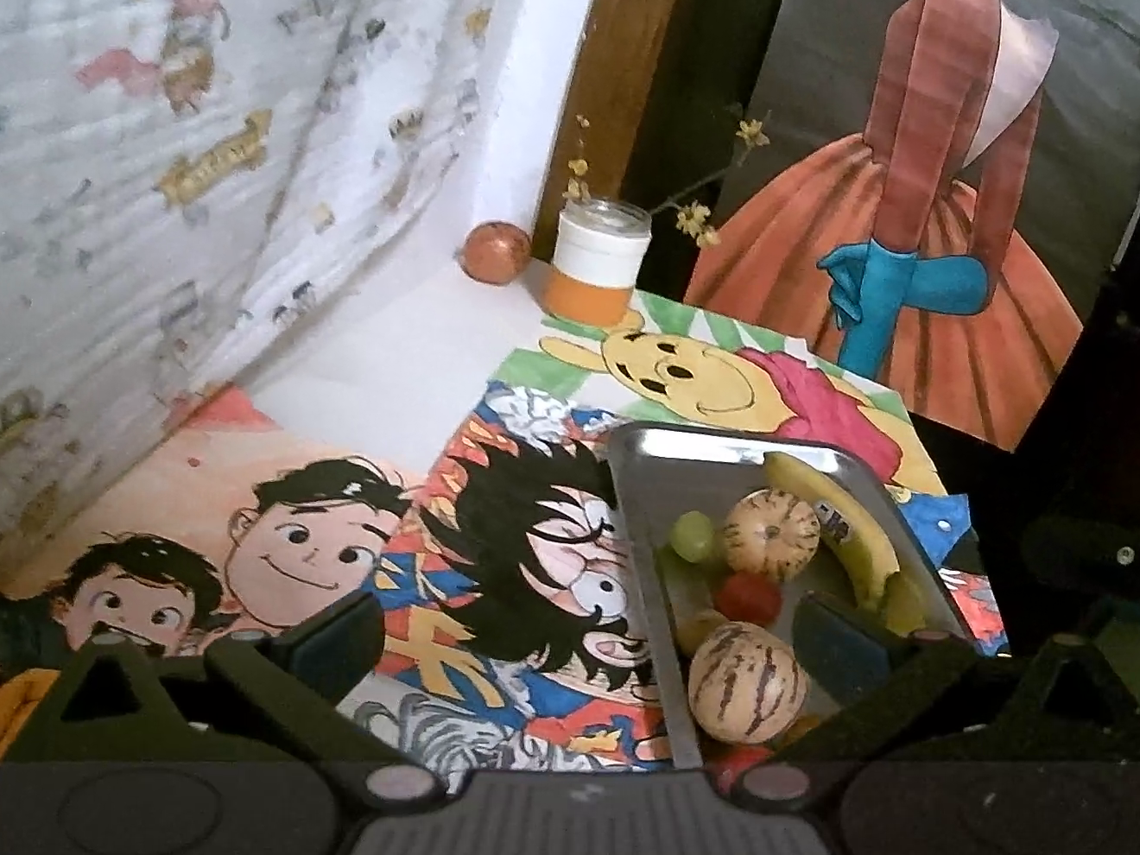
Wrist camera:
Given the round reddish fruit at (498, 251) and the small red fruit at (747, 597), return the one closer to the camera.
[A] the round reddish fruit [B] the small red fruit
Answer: [B]
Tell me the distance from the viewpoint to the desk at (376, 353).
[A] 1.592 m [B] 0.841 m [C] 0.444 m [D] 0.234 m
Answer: [C]
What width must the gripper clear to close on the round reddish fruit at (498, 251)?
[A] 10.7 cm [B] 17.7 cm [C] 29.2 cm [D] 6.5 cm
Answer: [D]
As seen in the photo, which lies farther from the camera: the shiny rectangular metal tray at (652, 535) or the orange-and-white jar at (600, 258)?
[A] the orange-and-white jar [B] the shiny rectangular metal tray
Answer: [A]
